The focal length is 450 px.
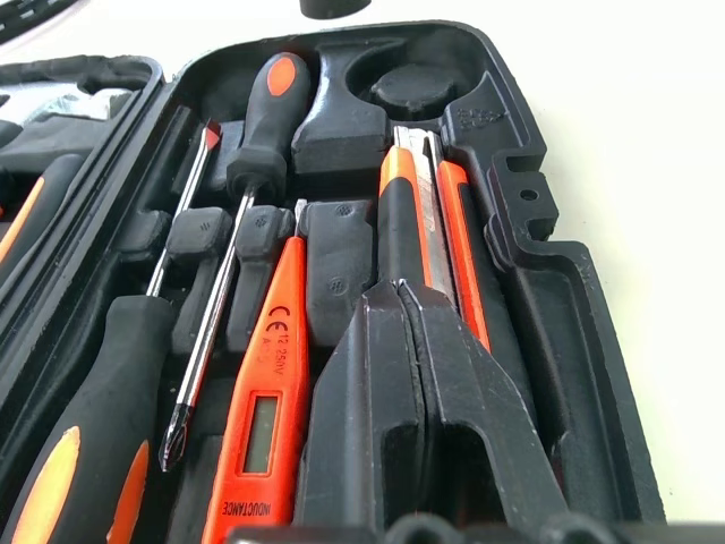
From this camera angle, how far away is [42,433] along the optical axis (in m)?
0.105

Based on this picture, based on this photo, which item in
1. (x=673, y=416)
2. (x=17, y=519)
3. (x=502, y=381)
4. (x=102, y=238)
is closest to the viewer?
(x=502, y=381)

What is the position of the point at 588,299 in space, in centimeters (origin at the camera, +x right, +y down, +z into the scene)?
(5.2, 0.6, 10.3)

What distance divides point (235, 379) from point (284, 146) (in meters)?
0.088

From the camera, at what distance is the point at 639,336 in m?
0.126

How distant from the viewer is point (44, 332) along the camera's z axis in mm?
114

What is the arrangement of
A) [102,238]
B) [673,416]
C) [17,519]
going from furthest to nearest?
[102,238], [673,416], [17,519]

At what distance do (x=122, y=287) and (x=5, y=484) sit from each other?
57 millimetres

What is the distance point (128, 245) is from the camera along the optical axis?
0.456 ft

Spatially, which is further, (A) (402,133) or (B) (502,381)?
(A) (402,133)

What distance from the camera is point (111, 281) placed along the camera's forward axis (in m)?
0.132

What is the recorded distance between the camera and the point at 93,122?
188mm

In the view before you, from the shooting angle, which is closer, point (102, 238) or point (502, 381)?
point (502, 381)

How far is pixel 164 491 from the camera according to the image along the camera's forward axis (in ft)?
0.336

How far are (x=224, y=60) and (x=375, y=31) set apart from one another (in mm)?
72

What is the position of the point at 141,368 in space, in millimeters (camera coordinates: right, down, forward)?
(-56, 24, 111)

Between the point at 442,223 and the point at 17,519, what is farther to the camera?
the point at 442,223

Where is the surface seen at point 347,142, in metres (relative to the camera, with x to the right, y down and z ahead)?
(-0.006, -0.047, 0.158)

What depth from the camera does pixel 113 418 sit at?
0.336ft

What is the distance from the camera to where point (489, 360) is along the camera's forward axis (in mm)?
71

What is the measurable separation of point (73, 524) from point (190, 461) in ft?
0.080

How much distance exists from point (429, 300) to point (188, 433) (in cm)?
6.8
